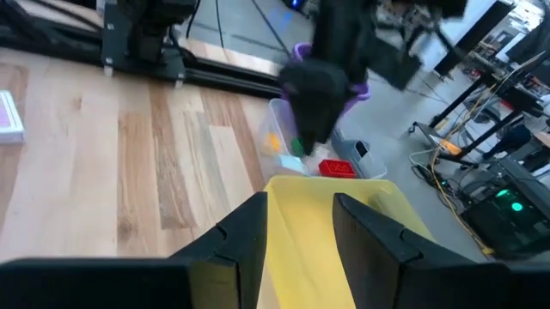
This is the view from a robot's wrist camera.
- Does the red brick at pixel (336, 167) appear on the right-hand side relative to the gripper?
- yes
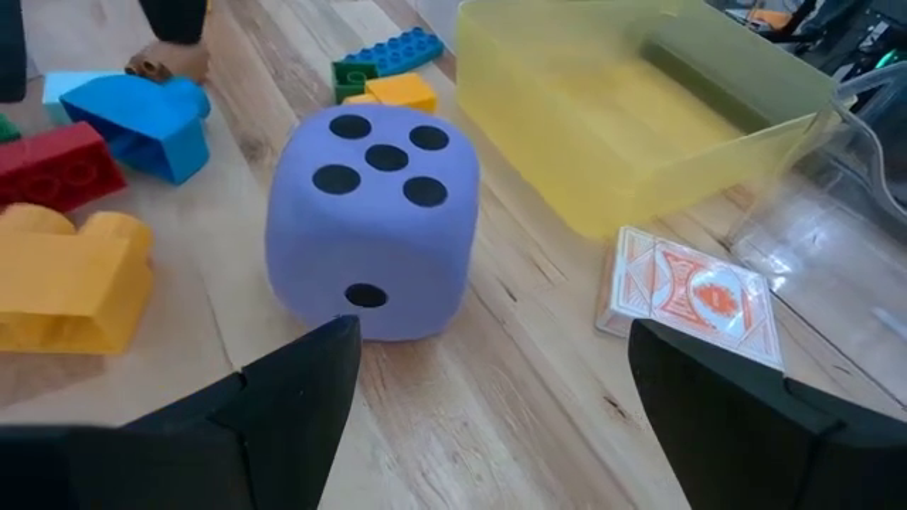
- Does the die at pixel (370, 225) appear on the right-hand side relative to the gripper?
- no
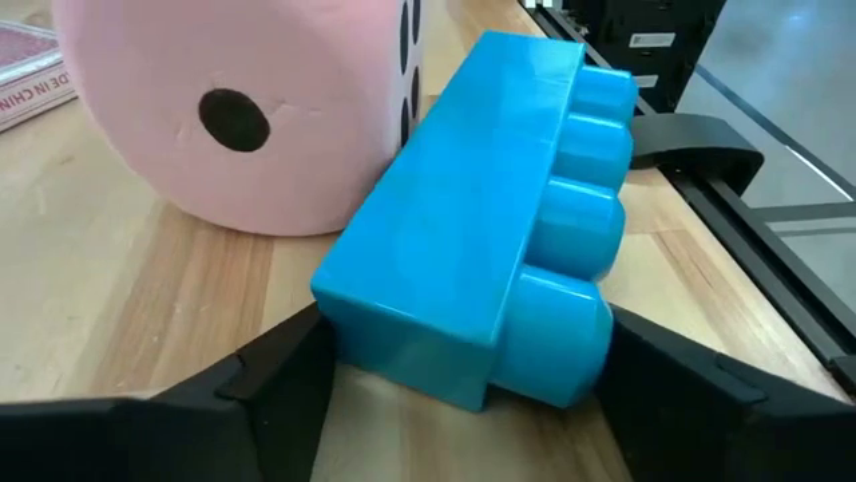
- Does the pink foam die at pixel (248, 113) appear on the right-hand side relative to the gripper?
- no
